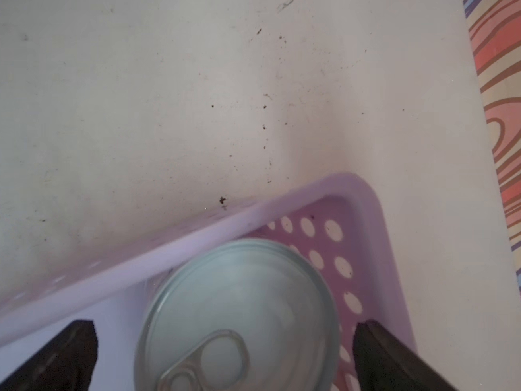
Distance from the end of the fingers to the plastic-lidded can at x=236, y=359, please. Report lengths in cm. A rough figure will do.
1 cm
